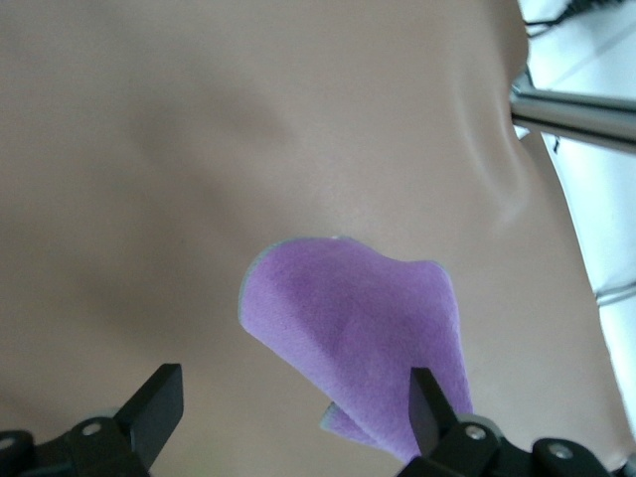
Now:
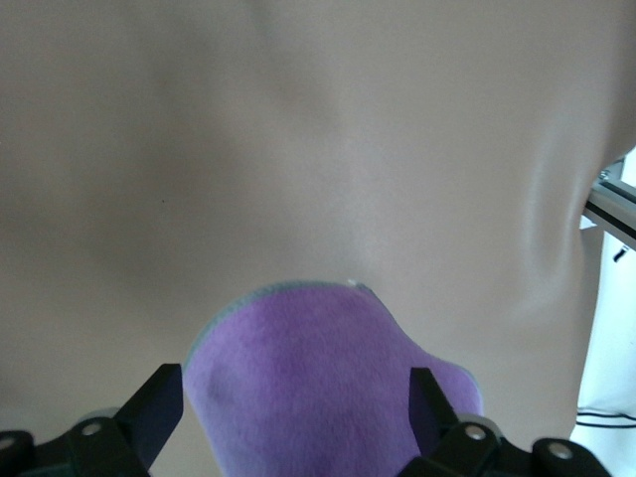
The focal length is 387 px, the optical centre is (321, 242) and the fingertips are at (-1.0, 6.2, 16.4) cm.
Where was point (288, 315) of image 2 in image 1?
[292, 256]
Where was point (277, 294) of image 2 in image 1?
[280, 247]
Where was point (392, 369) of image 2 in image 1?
[375, 272]
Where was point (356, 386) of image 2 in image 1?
[350, 283]
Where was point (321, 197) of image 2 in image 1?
[301, 192]
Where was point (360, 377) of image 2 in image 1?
[352, 279]
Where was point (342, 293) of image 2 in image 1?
[327, 241]
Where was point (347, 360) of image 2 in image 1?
[340, 272]
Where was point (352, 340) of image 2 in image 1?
[341, 262]
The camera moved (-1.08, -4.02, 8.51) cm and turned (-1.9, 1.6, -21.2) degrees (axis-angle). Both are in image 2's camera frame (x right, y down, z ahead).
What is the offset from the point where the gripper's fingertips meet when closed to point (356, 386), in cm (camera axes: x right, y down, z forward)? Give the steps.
Match in image 1: (350, 283)
Lens distortion: small
Without the rotation = (350, 283) rotated by (1.9, -1.6, 21.2) degrees = (325, 276)
Disparity in y = 276 - 386 = -110 px
Pixels from centre = 276 - 242 = 34 px
Depth = (focal length · move down - pixels from centre · move ahead) / disparity = (387 · (-4.02) - 34 · 8.51) / (-110) = (-1555.74 - 289.34) / (-110) = -1845.08 / (-110) = 16.8 cm
Right of the camera = (x - centre x) · depth / focal length = (356 - 321) · 16.8 / 387 = 1.5 cm
Down from the camera = (y - centre y) · depth / focal length = (386 - 242) · 16.8 / 387 = 6.3 cm
From the fingertips = (right, down, depth) - fingertips = (1.5, 6.3, 16.8) - (-1.0, 6.2, 16.4) = (2.5, 0.1, 0.4) cm
Would closing now pinch that exact spot? maybe
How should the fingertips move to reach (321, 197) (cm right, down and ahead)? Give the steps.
Match in image 1: (301, 192)
Lens distortion: small
Without the rotation = (301, 192) rotated by (1.9, -1.6, 21.2) degrees = (312, 173)
Disparity in y = 173 - 197 = -24 px
Pixels from centre = 173 - 242 = -69 px
Depth = (focal length · move down - pixels from centre · move ahead) / disparity = (387 · (-4.02) - (-69) · 8.51) / (-24) = (-1555.74 - (-587.19)) / (-24) = -968.55 / (-24) = 40.4 cm
Right of the camera = (x - centre x) · depth / focal length = (321 - 321) · 40.4 / 387 = 0.0 cm
Down from the camera = (y - centre y) · depth / focal length = (197 - 242) · 40.4 / 387 = -4.7 cm
From the fingertips = (right, down, depth) - fingertips = (0.0, -4.7, 40.4) - (-1.0, 6.2, 16.4) = (1.0, -10.9, 24.0) cm
Would closing now pinch that exact spot? no
